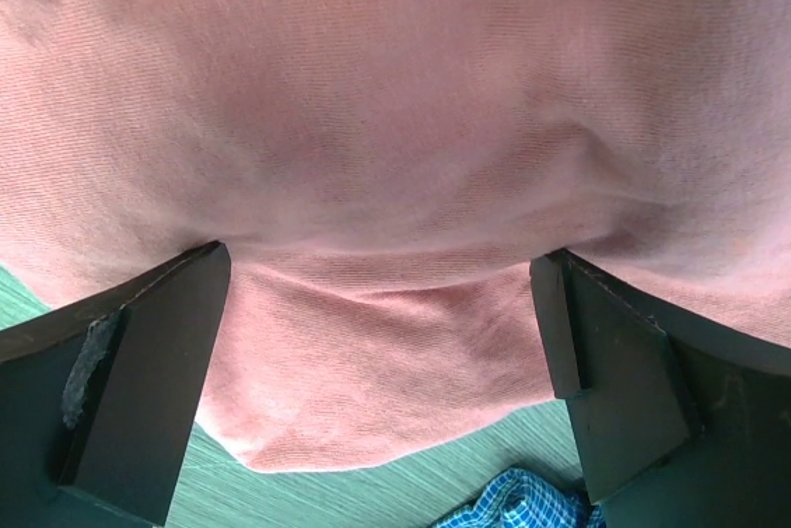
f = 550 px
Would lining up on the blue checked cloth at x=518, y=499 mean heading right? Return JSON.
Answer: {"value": true}
